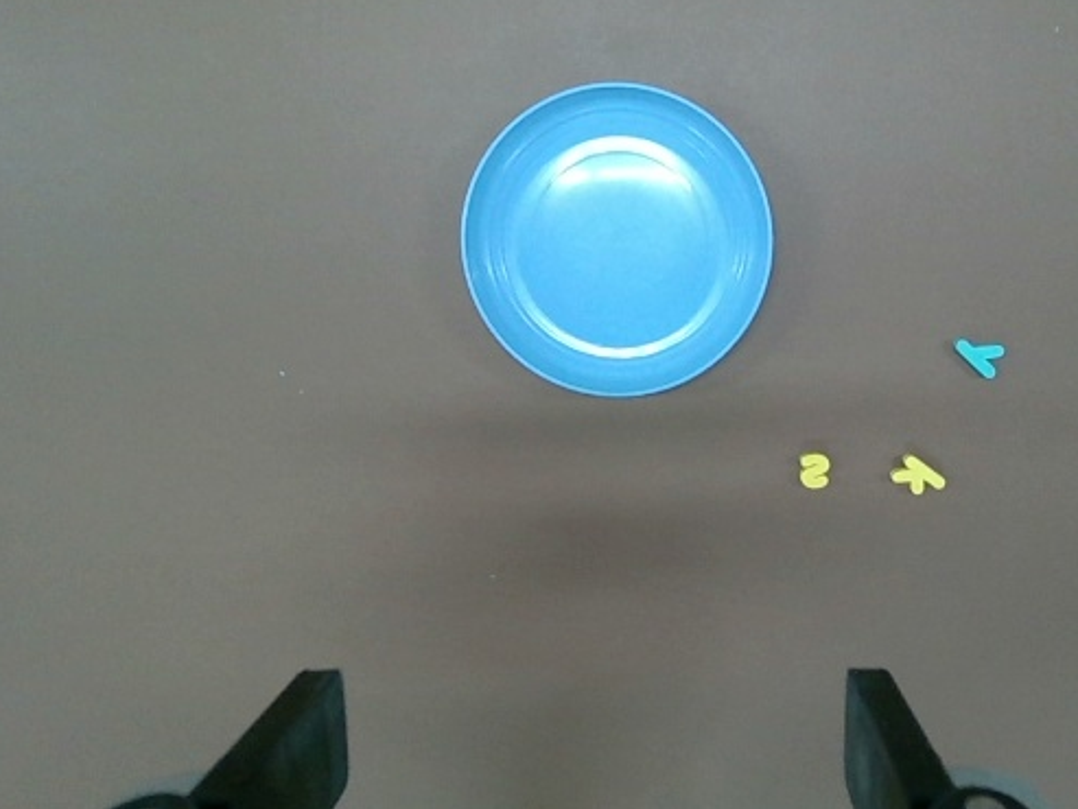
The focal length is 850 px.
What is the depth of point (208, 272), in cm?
56.8
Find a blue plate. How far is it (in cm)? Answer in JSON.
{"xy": [617, 217], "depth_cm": 55.1}
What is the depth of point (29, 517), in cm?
60.0
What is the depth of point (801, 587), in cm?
60.3
